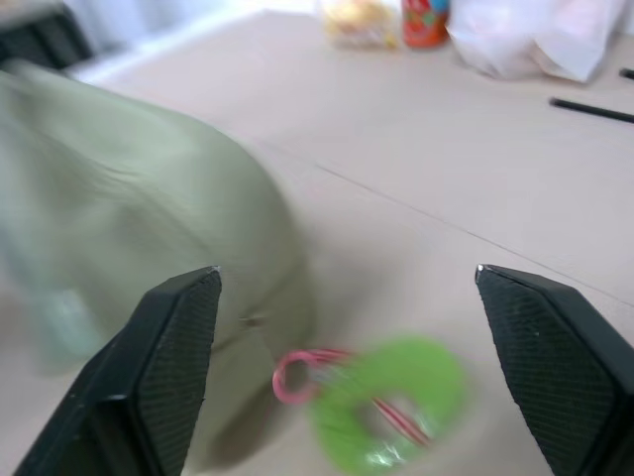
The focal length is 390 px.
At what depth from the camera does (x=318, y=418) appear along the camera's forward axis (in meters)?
0.190

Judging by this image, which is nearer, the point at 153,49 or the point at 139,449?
the point at 139,449

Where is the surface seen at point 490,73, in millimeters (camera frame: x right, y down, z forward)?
(196, -181, 424)

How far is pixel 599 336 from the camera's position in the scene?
0.064 meters

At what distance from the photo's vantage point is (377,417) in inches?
7.28

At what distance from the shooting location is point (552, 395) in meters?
0.071

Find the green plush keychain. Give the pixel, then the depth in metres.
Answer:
[391,402], 0.188 metres

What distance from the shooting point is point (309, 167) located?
0.371 m

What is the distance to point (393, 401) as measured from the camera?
18.8 cm

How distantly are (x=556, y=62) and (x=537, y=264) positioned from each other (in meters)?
0.261

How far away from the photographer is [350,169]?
35.4 cm

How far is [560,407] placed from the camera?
0.069 metres

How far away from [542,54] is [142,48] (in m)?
0.798

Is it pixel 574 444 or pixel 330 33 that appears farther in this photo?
pixel 330 33

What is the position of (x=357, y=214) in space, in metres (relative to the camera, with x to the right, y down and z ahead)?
(0.035, -0.018, 0.305)

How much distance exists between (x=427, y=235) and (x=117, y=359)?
0.239 meters

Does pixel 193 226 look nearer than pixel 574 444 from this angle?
No
